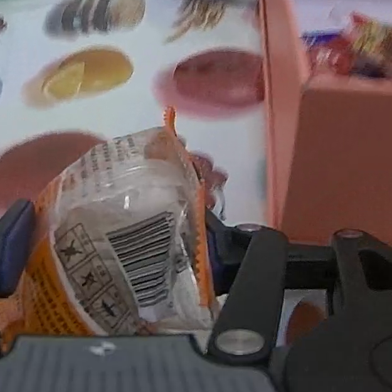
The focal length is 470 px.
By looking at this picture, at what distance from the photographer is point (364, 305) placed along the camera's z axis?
7.1 centimetres

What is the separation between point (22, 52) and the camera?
0.386 metres

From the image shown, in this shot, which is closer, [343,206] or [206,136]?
[343,206]

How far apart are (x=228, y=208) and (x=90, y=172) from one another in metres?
0.158

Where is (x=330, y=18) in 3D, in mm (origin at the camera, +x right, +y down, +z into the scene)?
(135, -161, 411)

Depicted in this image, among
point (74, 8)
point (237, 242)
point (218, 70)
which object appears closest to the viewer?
point (237, 242)

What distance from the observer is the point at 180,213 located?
113 millimetres

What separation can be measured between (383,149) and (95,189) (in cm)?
10.7

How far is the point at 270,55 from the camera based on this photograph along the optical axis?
31.3 centimetres

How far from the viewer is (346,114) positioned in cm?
15.4

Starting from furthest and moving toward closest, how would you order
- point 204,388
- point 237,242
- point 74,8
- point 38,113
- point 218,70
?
1. point 74,8
2. point 218,70
3. point 38,113
4. point 237,242
5. point 204,388

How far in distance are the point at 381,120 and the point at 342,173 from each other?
0.028 m

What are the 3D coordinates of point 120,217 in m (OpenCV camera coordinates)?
(-0.018, 0.005, 0.111)

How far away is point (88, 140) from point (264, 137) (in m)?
0.120

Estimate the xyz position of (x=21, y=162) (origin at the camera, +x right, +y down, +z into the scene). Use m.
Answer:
(-0.115, -0.020, 0.292)

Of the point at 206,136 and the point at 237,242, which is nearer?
the point at 237,242

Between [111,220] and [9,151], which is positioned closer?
[111,220]

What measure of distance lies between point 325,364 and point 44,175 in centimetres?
25.4

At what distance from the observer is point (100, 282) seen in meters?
0.108

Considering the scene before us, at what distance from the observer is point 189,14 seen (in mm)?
425

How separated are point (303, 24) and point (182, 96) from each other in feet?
0.497

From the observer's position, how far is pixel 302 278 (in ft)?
0.314

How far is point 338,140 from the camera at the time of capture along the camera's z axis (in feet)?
0.535
